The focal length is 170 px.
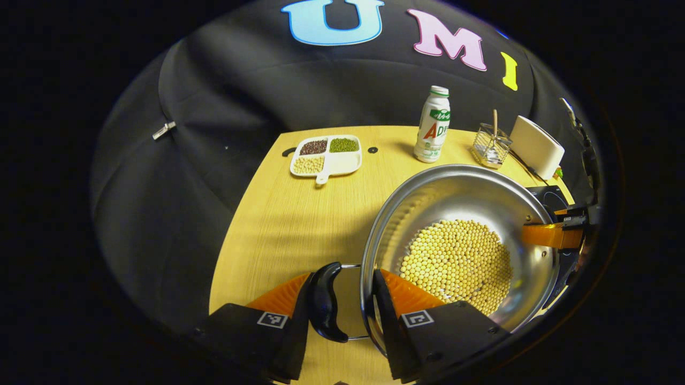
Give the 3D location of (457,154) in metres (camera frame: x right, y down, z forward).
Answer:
(0.325, -0.131, 0.390)

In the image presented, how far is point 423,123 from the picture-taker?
310 mm

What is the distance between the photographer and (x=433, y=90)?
0.24 m

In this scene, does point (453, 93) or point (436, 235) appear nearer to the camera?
point (436, 235)

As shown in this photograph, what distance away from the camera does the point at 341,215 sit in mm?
289

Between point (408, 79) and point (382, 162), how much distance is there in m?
0.40

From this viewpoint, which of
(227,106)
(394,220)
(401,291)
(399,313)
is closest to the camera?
(399,313)

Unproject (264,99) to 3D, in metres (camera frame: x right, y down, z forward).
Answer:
(-0.254, -0.358, 0.437)

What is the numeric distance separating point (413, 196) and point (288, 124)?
20.94 inches

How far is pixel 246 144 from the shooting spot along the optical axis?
1.855 feet

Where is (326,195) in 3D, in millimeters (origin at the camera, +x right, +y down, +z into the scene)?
(-28, 1, 322)

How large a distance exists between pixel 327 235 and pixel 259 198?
17.5 cm

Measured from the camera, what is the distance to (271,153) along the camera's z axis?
45.1 cm

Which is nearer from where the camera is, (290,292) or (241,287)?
(290,292)

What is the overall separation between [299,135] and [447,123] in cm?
43.5

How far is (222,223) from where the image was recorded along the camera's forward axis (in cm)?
58.1

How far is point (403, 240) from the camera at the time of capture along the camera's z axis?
19.0cm

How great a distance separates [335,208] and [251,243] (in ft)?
0.54

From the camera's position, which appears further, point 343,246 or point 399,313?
point 343,246

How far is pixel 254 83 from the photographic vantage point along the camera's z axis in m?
0.38

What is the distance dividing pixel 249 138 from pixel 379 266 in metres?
0.64

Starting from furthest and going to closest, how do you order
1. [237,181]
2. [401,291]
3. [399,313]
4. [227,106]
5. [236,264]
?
[237,181] → [227,106] → [236,264] → [401,291] → [399,313]

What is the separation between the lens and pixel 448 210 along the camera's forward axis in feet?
0.69
